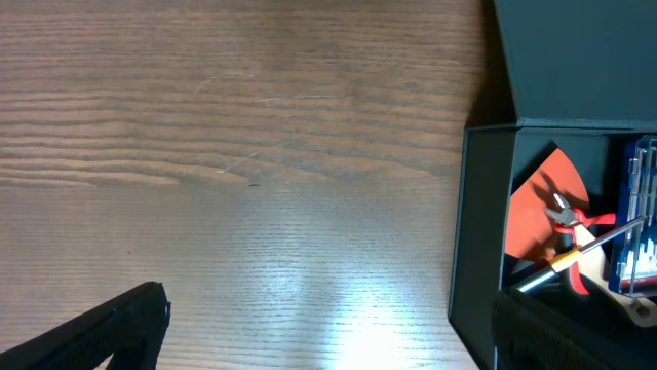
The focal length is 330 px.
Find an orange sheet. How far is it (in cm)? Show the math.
Position in the image: (555, 178)
Opposite edges: (509, 254), (575, 169)
Size in pixels = √((575 - 509)² + (254 - 169)²) = 108 px
Physical size ≈ 9.1 cm
Distance from the camera = focal length · physical size / size in pixels = 330 · 9.1 / 108 = 27.8 cm
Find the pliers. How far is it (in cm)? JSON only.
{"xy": [569, 217], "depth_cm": 26.4}
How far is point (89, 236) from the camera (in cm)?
29.7
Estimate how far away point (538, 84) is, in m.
0.218
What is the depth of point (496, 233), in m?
0.233
